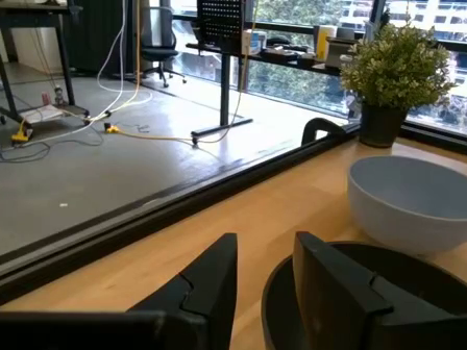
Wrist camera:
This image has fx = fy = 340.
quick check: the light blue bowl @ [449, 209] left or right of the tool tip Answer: right
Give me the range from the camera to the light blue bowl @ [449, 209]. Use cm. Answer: roughly 40.7 cm
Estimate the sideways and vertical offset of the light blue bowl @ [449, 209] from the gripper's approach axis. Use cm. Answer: right by 24.8 cm / down by 10.5 cm
